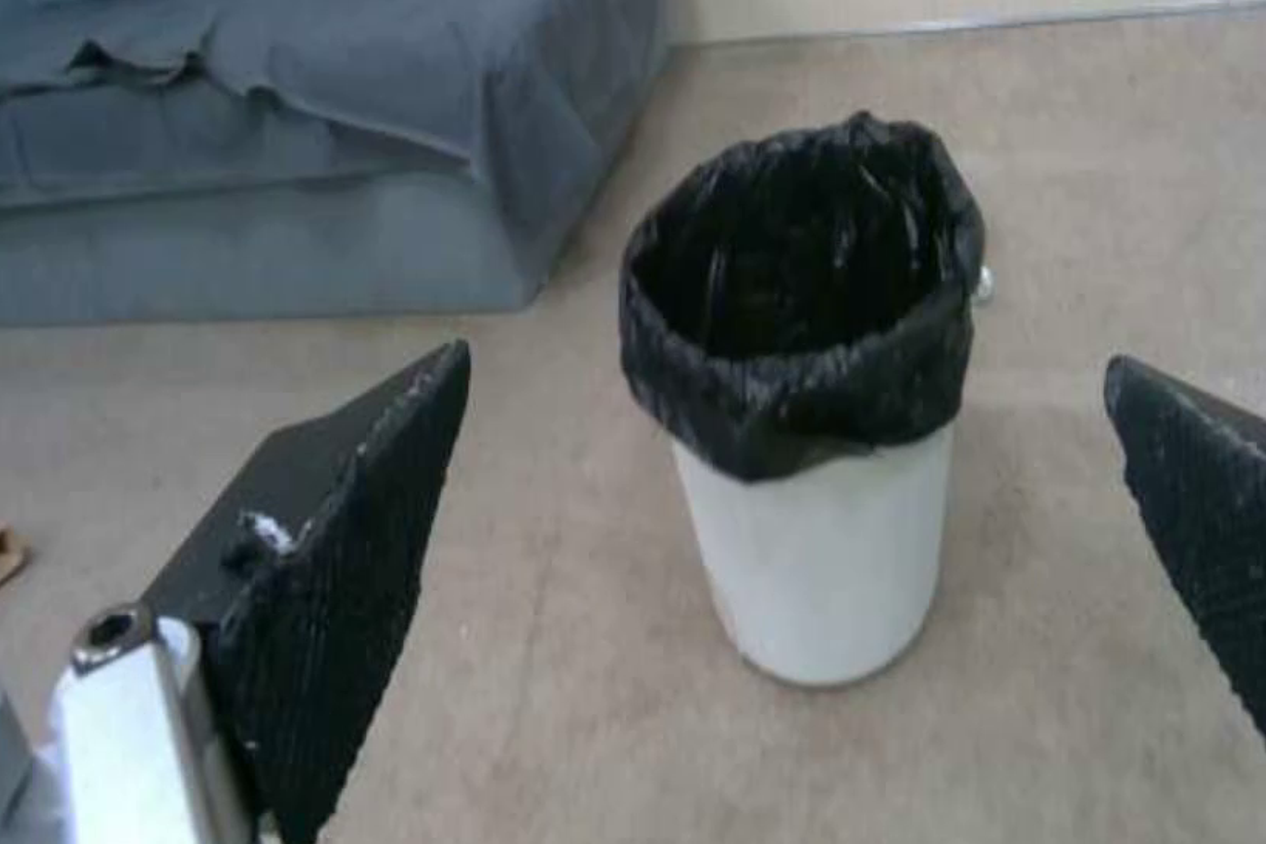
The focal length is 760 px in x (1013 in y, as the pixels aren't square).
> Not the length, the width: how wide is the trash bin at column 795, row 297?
It measures about 8.3in.
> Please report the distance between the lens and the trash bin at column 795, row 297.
Depth: 25.3in.
